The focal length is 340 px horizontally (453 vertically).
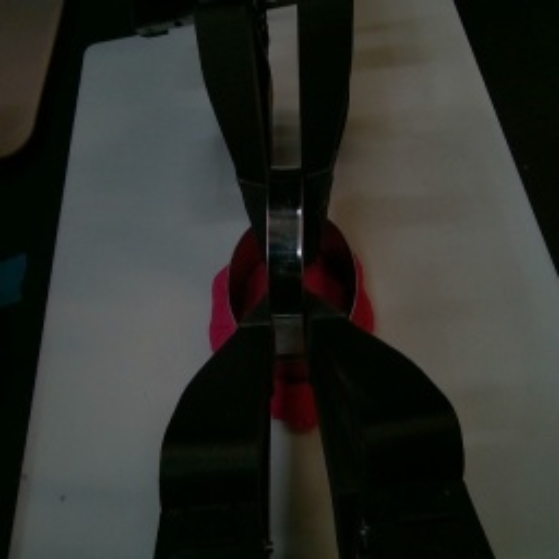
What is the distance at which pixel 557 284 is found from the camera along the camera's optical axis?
17.0cm

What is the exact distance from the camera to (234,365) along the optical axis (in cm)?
10.3

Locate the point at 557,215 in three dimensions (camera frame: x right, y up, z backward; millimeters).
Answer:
(151, 27, -184)

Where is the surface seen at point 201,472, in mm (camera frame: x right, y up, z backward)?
(-16, -30, -70)

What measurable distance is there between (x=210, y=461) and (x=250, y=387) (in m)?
0.023

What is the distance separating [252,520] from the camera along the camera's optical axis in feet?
0.223

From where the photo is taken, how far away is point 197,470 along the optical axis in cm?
7.0

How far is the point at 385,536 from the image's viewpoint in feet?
0.237

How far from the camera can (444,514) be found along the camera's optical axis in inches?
2.66

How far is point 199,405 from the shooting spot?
8.4 centimetres

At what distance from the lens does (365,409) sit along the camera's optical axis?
81 mm

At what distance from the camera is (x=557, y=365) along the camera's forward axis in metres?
0.160

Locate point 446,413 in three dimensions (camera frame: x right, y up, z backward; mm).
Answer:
(37, -22, -75)
